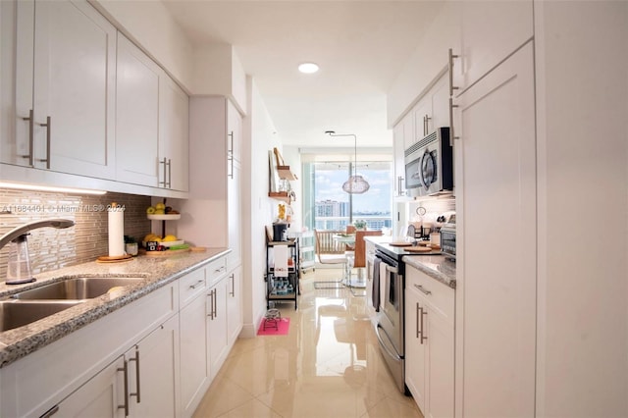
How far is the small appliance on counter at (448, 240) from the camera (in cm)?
183.1
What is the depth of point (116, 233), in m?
1.805
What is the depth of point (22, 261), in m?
1.282
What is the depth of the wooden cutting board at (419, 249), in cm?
219.1
